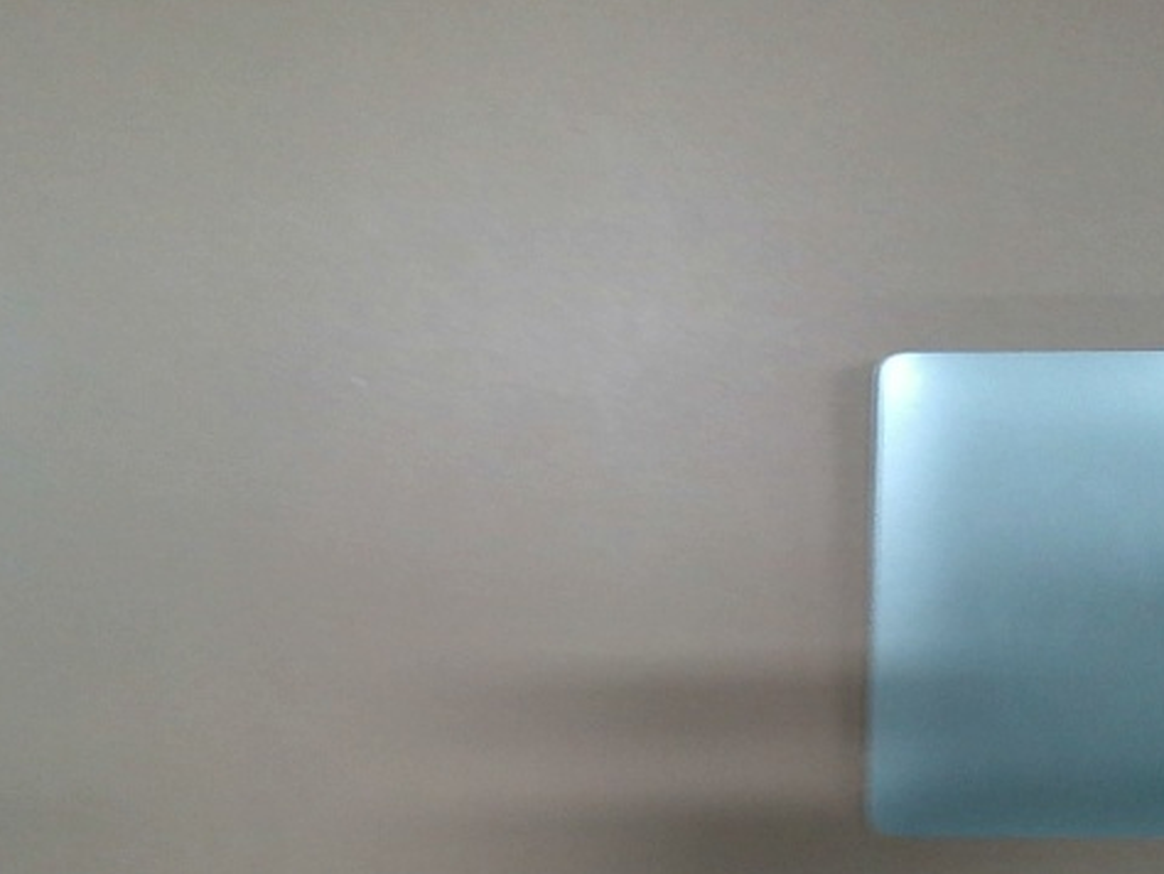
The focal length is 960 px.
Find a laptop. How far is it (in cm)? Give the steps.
Location: (1133, 556)
Edge pixels: (1128, 352), (1128, 835)
Span in pixels = 835 − 352 = 483 px
Actual span ≈ 20.8 cm
Distance from the camera = focal length × actual span / span in pixels = 960 × 20.8 / 483 = 41.3 cm
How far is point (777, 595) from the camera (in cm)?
41.7
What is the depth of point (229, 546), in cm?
42.8
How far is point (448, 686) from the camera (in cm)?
42.9
